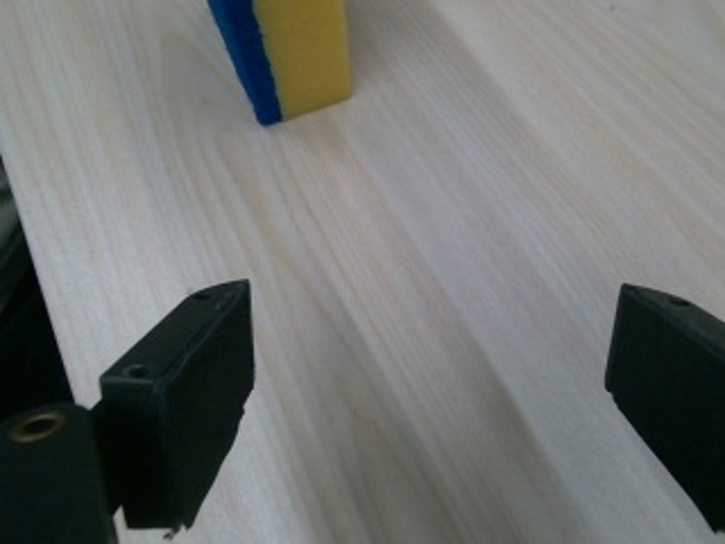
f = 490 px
Distance from camera: which is greater, the surface at (286, 334) or the surface at (21, 64)?
(1) the surface at (21, 64) (2) the surface at (286, 334)
(1)

What is the distance between the surface at (535, 302) and the surface at (21, 64), measured point to point?
(1) 21 centimetres (2) 9 centimetres (3) 98 centimetres (4) 45 centimetres
(1)

Which is the closer of the two, the surface at (535, 302) or the surface at (640, 66)?
(1) the surface at (535, 302) (2) the surface at (640, 66)
(1)

